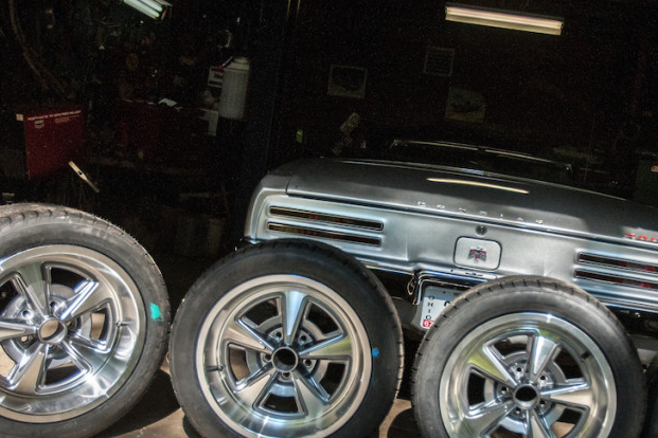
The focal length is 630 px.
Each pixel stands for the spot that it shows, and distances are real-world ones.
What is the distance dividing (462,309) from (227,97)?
4.69 meters

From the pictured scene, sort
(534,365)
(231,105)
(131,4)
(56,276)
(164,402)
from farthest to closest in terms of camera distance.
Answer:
(131,4), (231,105), (56,276), (164,402), (534,365)

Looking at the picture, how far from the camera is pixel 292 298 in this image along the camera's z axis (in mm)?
2706

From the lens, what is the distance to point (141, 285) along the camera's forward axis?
9.18ft

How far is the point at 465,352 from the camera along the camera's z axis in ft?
8.28

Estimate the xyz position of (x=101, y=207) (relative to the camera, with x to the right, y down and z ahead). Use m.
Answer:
(-2.63, -0.11, 7.77)

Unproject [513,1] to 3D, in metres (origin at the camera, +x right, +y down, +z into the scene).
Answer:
(2.43, -2.84, 8.30)

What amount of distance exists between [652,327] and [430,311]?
1223 millimetres

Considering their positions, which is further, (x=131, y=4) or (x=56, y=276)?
(x=131, y=4)

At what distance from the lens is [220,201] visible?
9.30m

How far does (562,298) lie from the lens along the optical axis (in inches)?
95.6

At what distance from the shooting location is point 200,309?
2686 millimetres

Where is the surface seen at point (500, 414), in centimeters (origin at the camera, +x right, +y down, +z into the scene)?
(72, 82, 253)

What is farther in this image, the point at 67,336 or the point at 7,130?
the point at 7,130

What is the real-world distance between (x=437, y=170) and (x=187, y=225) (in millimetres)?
4932

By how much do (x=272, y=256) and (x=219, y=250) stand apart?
5958mm

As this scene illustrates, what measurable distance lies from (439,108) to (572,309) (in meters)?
7.17

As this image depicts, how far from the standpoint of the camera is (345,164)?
3675mm

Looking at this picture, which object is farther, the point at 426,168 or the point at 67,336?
the point at 426,168

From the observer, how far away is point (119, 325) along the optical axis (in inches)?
111

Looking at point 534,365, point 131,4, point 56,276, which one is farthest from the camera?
point 131,4

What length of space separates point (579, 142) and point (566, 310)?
7.01 meters

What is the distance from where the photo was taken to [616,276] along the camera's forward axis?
2.90 meters
